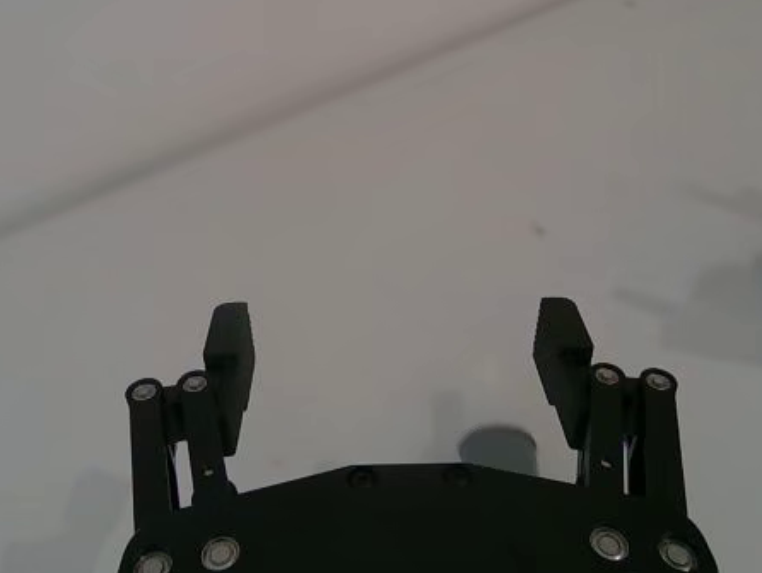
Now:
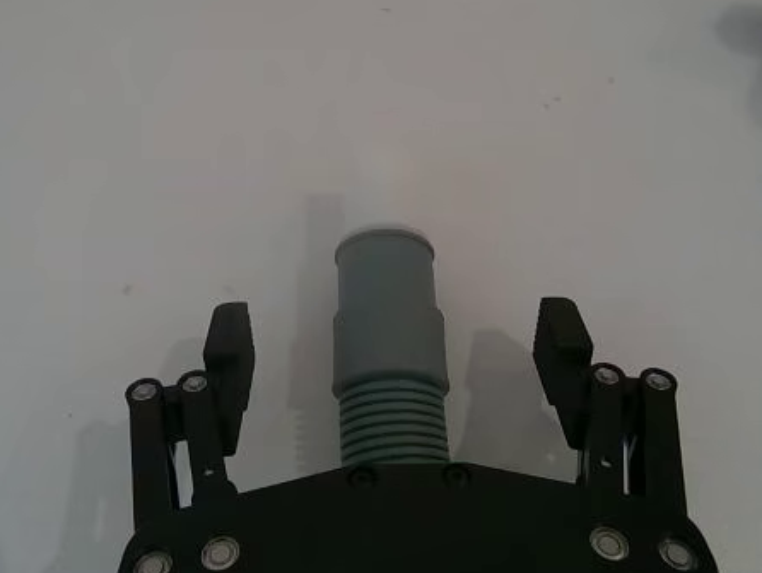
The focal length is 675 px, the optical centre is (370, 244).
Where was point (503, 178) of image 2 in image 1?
hidden
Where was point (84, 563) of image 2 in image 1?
out of view
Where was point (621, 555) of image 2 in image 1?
on the gripper
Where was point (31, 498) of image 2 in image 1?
out of view
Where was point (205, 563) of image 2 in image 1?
on the gripper
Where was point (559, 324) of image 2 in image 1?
on the gripper
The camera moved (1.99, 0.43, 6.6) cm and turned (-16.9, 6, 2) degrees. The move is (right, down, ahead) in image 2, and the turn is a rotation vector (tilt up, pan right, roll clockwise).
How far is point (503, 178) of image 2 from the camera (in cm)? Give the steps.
In image 1: hidden, so can't triangulate
Depth ≈ 19.9 cm
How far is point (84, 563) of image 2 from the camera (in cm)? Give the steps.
In image 1: out of view, so can't triangulate
Depth ≈ 15.3 cm
